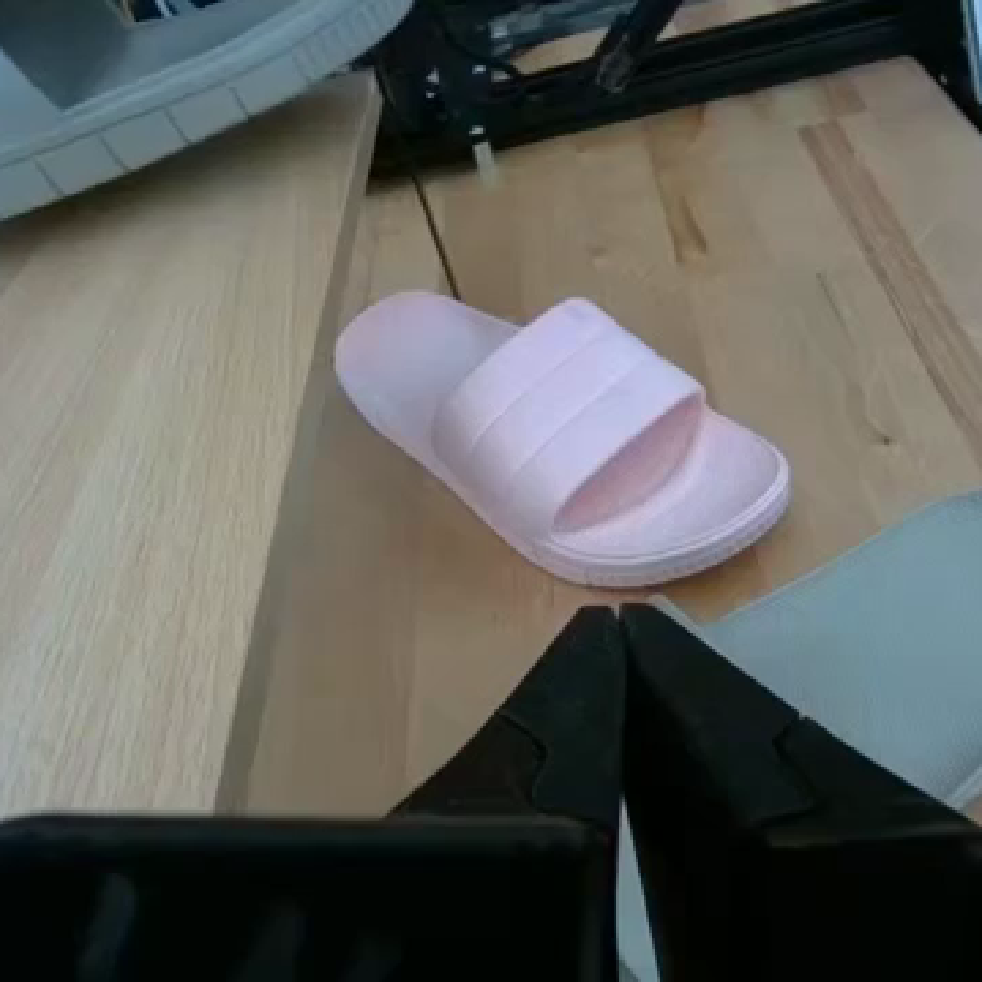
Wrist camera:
The pink slide at 623,481 is roughly 3.9 in across.
The distance from the pink slide at 623,481 to the grey-green slide at 942,639 is 5.1 in.
The distance between the camera and the pink slide at 623,481 comes out to 14.0 in.
